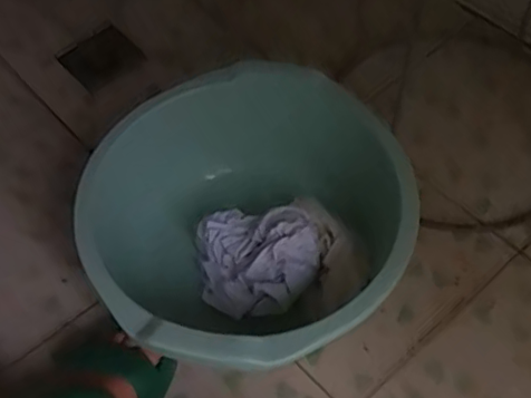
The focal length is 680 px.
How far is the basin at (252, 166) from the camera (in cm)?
78.8
